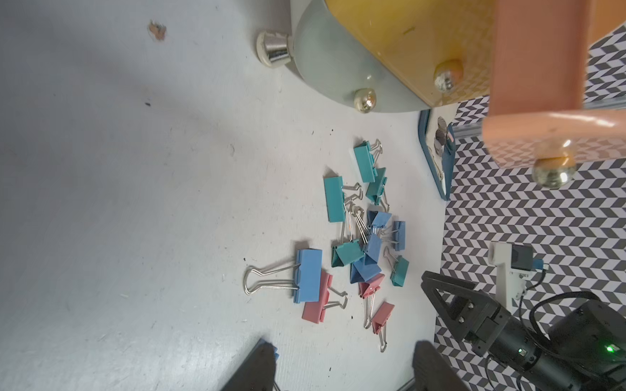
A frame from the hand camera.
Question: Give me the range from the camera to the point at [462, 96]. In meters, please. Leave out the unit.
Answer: 0.256

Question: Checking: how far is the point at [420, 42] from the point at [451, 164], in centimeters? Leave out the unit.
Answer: 71.5

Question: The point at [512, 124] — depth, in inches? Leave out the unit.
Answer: 3.5

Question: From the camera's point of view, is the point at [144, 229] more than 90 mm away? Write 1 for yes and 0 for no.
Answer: 1

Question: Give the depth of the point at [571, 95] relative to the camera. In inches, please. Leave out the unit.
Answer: 3.4

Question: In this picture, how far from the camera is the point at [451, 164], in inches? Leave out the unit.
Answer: 30.3

